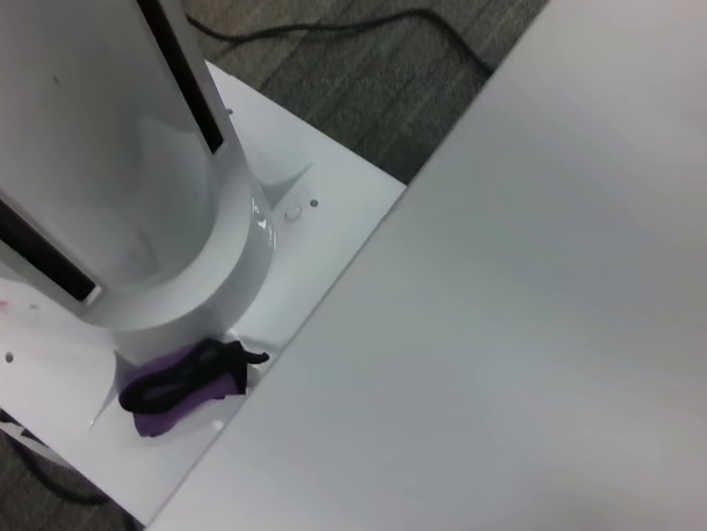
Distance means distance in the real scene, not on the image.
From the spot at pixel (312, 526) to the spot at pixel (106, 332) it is 500 mm.
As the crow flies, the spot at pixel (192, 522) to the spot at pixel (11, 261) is 365 mm.
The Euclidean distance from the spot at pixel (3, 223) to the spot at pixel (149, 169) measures 99 mm.
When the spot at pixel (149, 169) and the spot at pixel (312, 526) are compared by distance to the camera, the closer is the spot at pixel (312, 526).
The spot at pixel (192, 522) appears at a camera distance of 228 mm.
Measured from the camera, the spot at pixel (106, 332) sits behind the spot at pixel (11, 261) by 146 mm.
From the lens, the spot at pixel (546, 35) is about 272 mm away.
